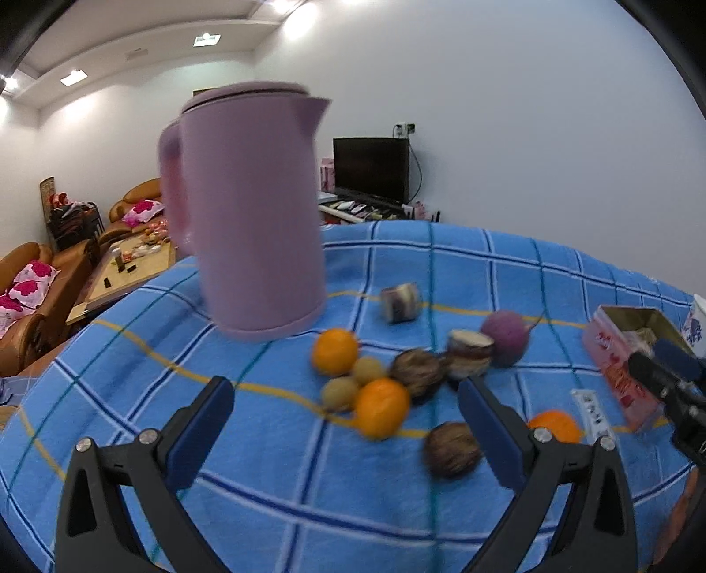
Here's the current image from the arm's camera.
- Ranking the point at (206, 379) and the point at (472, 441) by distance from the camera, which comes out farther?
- The point at (206, 379) sits farther back.
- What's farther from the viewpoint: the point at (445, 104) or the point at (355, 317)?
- The point at (445, 104) is the farther one.
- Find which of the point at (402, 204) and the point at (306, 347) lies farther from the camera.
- The point at (402, 204) is further.
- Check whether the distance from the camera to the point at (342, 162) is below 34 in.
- No.
